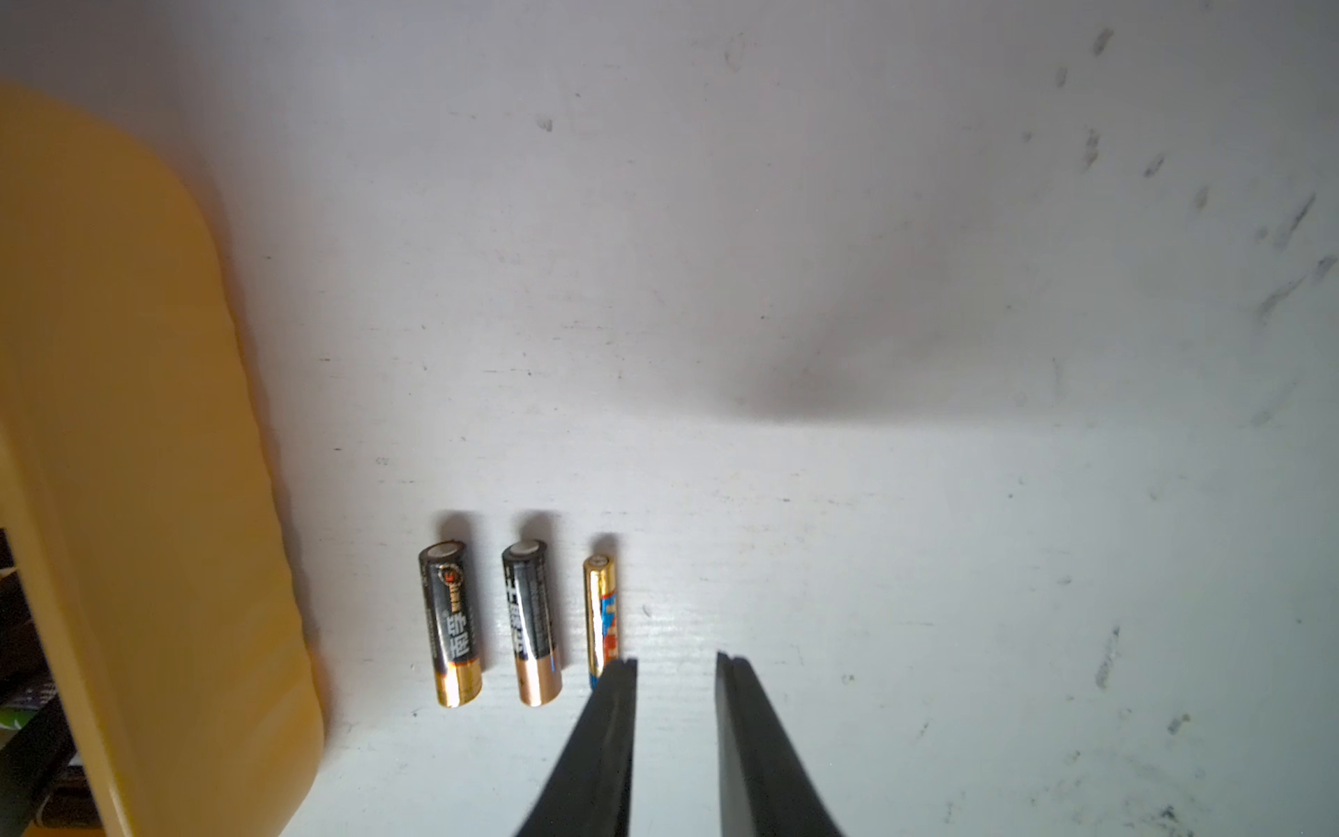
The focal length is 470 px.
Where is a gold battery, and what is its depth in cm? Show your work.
Pixel: (457, 669)
Endpoints: (441, 543), (461, 704)
Size in the image = √((461 - 441)² + (704 - 543)²) = 162 px
Real size ≈ 5.0 cm
Distance from the camera = focal length · real size / size in the image = 470 · 5.0 / 162 = 14.5 cm
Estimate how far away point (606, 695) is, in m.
0.082
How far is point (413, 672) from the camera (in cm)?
16.4
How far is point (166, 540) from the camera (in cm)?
11.2
